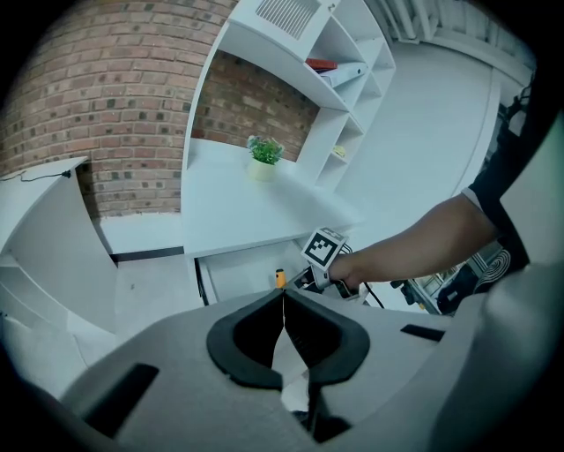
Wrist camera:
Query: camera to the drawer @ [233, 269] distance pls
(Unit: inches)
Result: Around 16.1in
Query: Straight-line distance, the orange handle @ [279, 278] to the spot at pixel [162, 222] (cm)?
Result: Around 86.3cm
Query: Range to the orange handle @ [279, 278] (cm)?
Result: Around 34.2cm
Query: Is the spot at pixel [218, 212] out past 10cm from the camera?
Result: Yes
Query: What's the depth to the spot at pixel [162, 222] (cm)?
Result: Around 69.8cm
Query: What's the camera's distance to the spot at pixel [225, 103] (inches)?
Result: Around 20.1in
